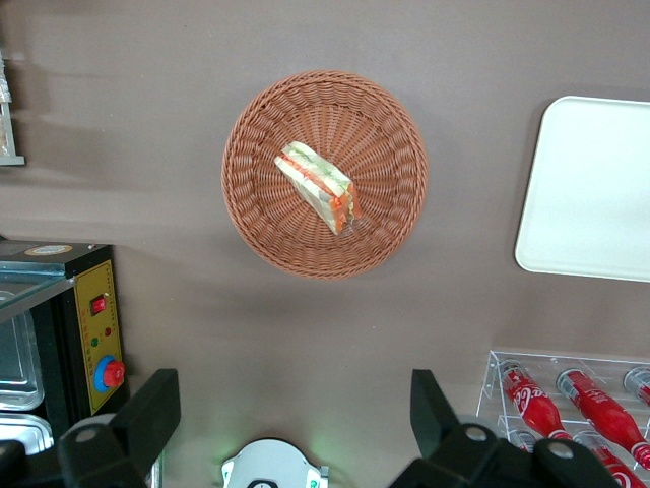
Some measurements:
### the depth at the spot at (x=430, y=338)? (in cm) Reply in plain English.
From where the picture was taken, the spot at (x=430, y=338) is about 67.1 cm away.

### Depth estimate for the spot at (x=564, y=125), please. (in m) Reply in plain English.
In camera coordinates, the spot at (x=564, y=125) has a depth of 0.576 m.

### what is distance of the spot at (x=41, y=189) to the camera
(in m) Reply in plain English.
The depth of the spot at (x=41, y=189) is 0.636 m.

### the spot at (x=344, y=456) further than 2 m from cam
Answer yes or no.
No.

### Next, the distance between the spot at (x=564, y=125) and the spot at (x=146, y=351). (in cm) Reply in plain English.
Measured in 3D, the distance from the spot at (x=564, y=125) to the spot at (x=146, y=351) is 77.3 cm.

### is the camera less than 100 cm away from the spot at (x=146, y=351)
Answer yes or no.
Yes.

